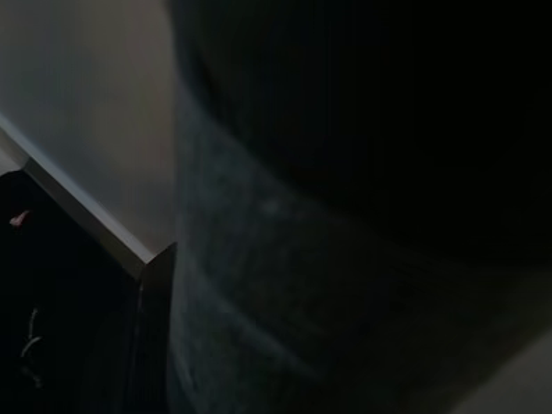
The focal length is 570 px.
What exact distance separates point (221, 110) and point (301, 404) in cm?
3.1

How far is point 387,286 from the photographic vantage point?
0.045 metres

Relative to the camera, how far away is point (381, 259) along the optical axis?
0.044 m

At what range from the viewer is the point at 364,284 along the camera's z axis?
45 millimetres

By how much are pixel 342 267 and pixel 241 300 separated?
0.011m

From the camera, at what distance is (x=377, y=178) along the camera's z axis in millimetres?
41

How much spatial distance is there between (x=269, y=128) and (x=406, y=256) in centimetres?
1.4

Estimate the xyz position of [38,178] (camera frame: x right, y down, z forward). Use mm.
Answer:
(-352, -42, 809)

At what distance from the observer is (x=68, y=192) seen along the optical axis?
2.487 feet

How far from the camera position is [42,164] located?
760 millimetres

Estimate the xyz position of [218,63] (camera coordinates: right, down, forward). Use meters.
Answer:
(-0.004, -0.010, 0.041)

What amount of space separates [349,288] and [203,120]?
1.7 centimetres

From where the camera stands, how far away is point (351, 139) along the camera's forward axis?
4.0 cm

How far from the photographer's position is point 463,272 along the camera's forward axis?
0.046 metres

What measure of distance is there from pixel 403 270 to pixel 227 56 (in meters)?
0.021

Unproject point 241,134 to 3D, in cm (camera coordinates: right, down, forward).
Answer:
(-0.3, -0.5, 4.2)

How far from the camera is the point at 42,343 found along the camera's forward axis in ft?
2.350

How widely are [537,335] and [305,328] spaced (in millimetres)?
27
